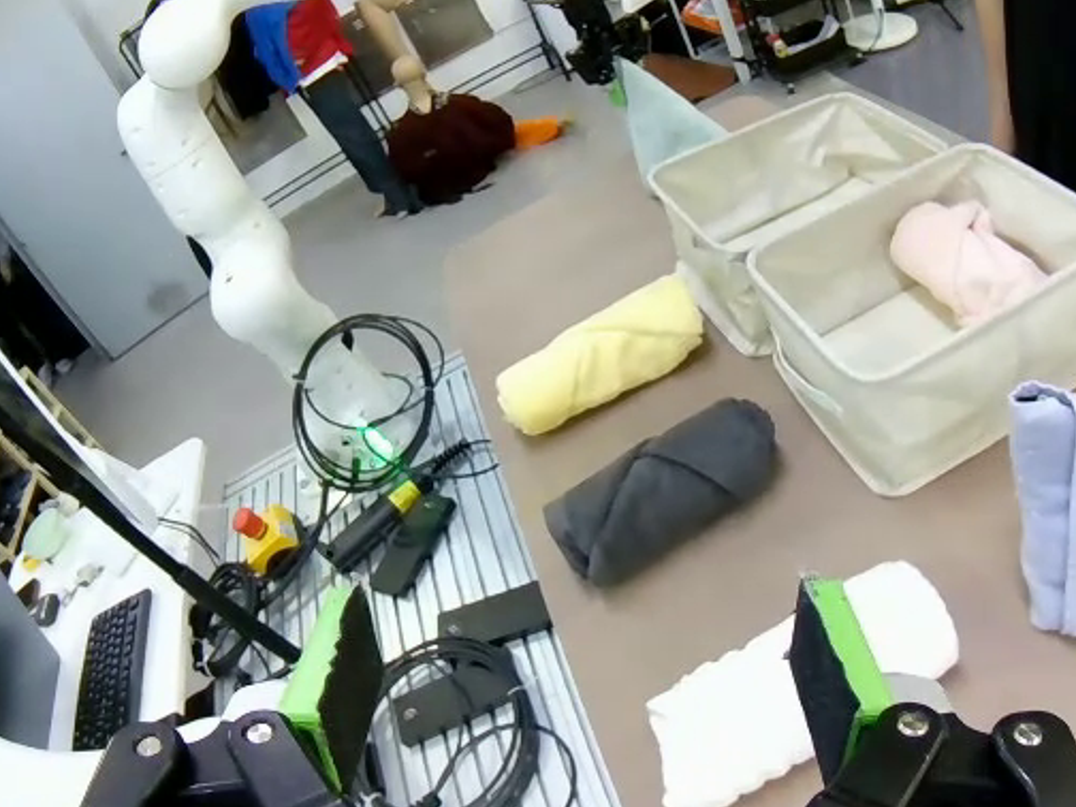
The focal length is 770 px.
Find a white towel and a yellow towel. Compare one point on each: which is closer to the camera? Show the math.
White towel: at (731, 733), depth ≈ 45.0 cm
Yellow towel: at (645, 334), depth ≈ 77.4 cm
Compare the depths: 45.0 < 77.4
Closer to the camera: white towel
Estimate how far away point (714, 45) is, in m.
3.483
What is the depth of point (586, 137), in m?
3.522
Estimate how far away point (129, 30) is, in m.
3.397
